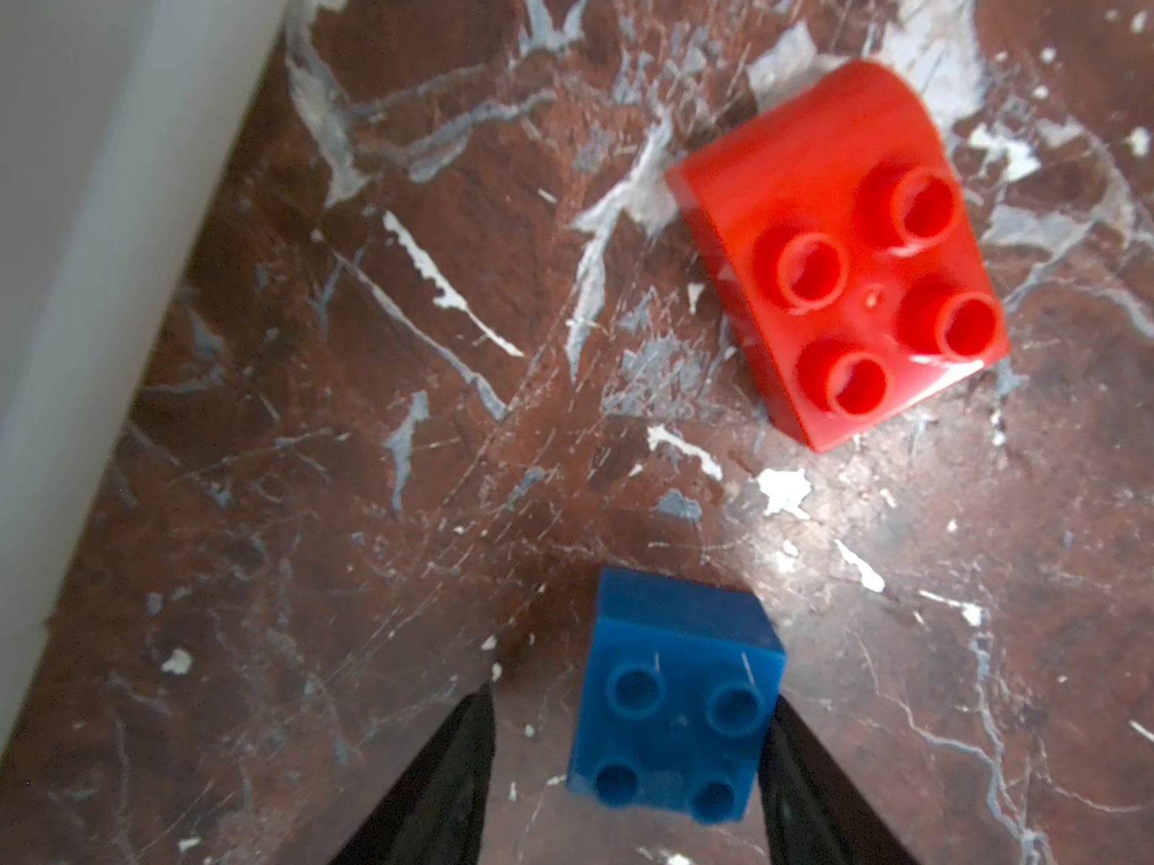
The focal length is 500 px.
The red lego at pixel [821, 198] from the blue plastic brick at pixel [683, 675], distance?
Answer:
71 millimetres
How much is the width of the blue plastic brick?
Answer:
30 millimetres
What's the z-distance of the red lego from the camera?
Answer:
69 millimetres
